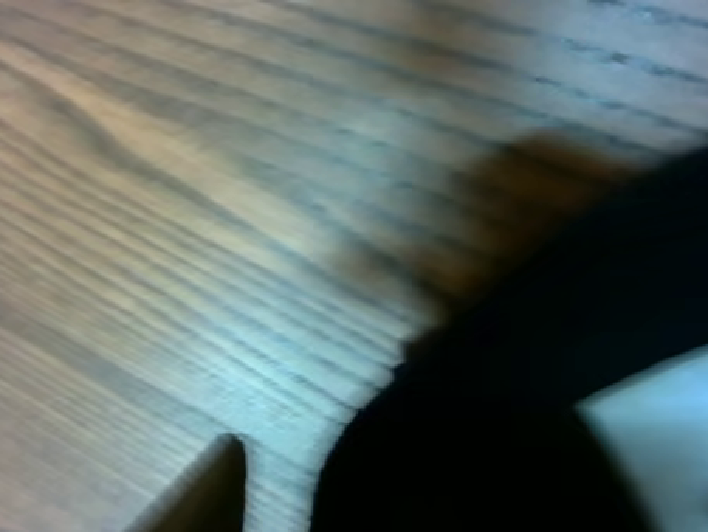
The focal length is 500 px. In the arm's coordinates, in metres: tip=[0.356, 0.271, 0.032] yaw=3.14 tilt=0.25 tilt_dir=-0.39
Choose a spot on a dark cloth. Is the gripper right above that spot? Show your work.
Dark cloth: at (487, 450)
Spot straight below the gripper: (342, 364)
Offset right in the image ≈ 0.037 m
Offset up in the image ≈ -0.016 m
Image right, in the arm's axes = (cos(yaw), sin(yaw)) = (cos(3.14), sin(3.14)) = (-1.000, 0.002)
Image up, in the arm's axes = (-sin(yaw), cos(yaw)) = (-0.002, -1.000)
Move = offset right × image right + offset up × image up = 0.037 × (-1.000, 0.002) + (-0.016) × (-0.002, -1.000) = (-0.037, 0.016) m
New position = tip + move = (0.356, 0.271) + (-0.037, 0.016) = (0.319, 0.287) m
Distance to move = √((-0.037)² + 0.016²) = 0.040 m
Lined up (within 0.02 m)? 0.040 ≥ 0.02, so no
